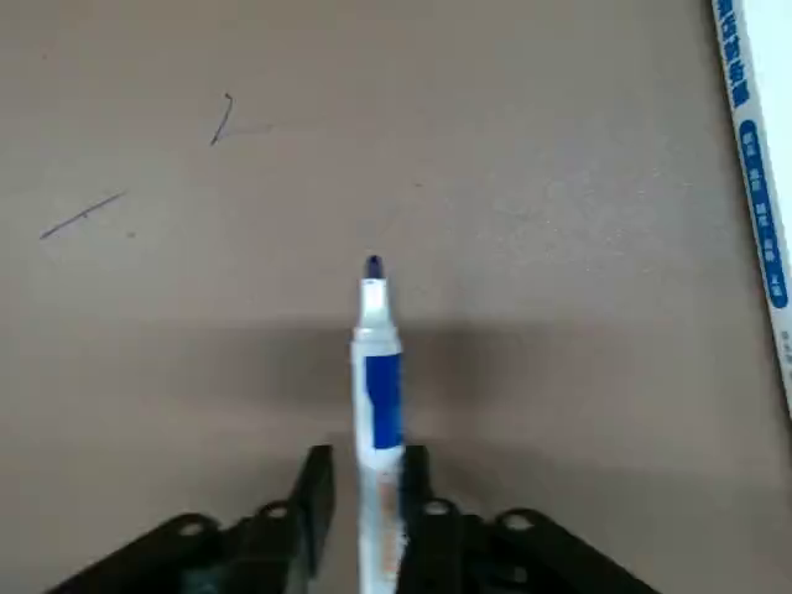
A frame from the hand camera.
Operator: Figure out the distance from the fingertips to the marker at (376, 373).
Robot: 3 cm
